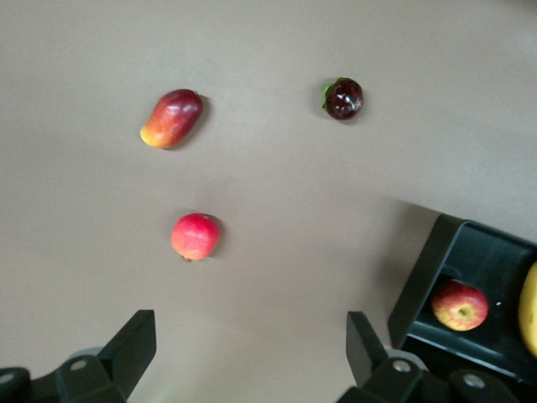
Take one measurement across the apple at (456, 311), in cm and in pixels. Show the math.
Actual size ≈ 6.9 cm
Edges: (450, 327), (467, 285)
Apparent size = √((467 − 450)² + (327 − 285)²) = 45 px
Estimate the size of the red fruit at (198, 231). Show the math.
Actual size ≈ 7.5 cm
Edges: (178, 252), (210, 220)
Apparent size = √((210 − 178)² + (252 − 220)²) = 45 px
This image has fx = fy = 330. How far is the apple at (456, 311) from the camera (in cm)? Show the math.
Distance = focal length × actual size / apparent size = 330 × 6.9 / 45 = 50.6 cm
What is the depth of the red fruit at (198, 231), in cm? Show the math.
Distance = focal length × actual size / apparent size = 330 × 7.5 / 45 = 55.0 cm
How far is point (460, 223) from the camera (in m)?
0.437
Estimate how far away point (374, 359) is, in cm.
11.4
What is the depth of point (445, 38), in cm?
48.8
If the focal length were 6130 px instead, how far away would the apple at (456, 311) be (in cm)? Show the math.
Distance = focal length × actual size / apparent size = 6130 × 6.9 / 45 = 939.9 cm
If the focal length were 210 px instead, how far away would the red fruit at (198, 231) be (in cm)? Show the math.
Distance = focal length × actual size / apparent size = 210 × 7.5 / 45 = 35.0 cm
